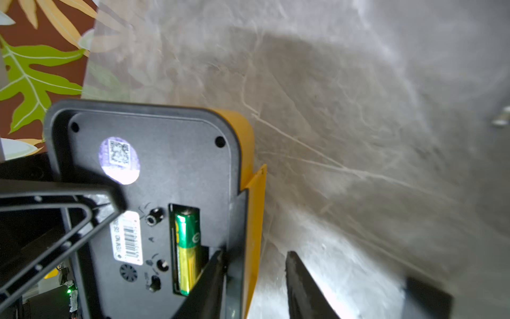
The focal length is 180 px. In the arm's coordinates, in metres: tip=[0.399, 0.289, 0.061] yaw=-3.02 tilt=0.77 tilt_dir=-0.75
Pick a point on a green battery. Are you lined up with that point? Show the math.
Green battery: at (186, 217)
Going straight down, the gripper lands at: (255, 261)
Error right in the image ~ -0.024 m
Error up in the image ~ 0.023 m
Image right, in the arm's axes = (cos(yaw), sin(yaw)) = (cos(-3.02), sin(-3.02)) = (-0.993, -0.121)
Image up, in the arm's axes = (-sin(yaw), cos(yaw)) = (0.121, -0.993)
Move = error right * image right + error up * image up = -0.024 * (-0.993, -0.121) + 0.023 * (0.121, -0.993) = (0.027, -0.020) m
Goal = tip + move = (0.399, 0.289) + (0.027, -0.020) = (0.426, 0.269) m
Distance to move = sqrt(0.027**2 + (-0.020)**2) = 0.034 m
Lined up (within 0.02 m)? 0.034 >= 0.02, so no
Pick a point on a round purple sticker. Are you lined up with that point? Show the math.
Round purple sticker: at (119, 162)
Going straight down, the gripper lands at: (255, 261)
Error right in the image ~ -0.052 m
Error up in the image ~ 0.049 m
Image right, in the arm's axes = (cos(yaw), sin(yaw)) = (cos(-3.02), sin(-3.02)) = (-0.993, -0.121)
Image up, in the arm's axes = (-sin(yaw), cos(yaw)) = (0.121, -0.993)
Move = error right * image right + error up * image up = -0.052 * (-0.993, -0.121) + 0.049 * (0.121, -0.993) = (0.058, -0.042) m
Goal = tip + move = (0.399, 0.289) + (0.058, -0.042) = (0.457, 0.247) m
Distance to move = sqrt(0.058**2 + (-0.042)**2) = 0.072 m
Lined up (within 0.02 m)? 0.072 >= 0.02, so no
